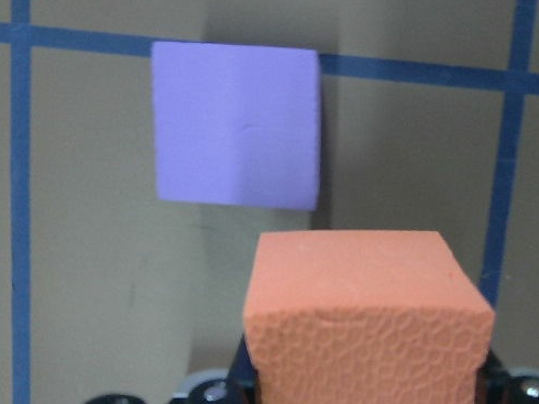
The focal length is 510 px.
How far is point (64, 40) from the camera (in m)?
0.237
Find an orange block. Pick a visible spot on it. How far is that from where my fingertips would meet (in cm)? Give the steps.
Where the fingertips would meet: pixel (359, 340), depth ~ 15.9 cm
Orange block: pixel (369, 324), depth ~ 12.0 cm
Ahead = object depth - fingertip depth = 12.0 - 15.9 = -3.9 cm
Right of the fingertips ~ -0.1 cm
Down from the fingertips ~ -1.3 cm
Total distance = sqrt(ahead**2 + right**2 + down**2) = sqrt((-3.9)**2 + (-0.1)**2 + (-1.3)**2) = 4.1 cm
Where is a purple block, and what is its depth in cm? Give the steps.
Pixel: (237, 107)
Edge pixels: (155, 122), (319, 129)
Apparent size = sqrt((319 - 155)**2 + (129 - 122)**2) = 164 px
True size ~ 6.6 cm
Depth = focal length * true size / apparent size = 510 * 6.6 / 164 = 20.5 cm
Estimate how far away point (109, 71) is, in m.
0.238
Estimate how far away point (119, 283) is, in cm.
25.3
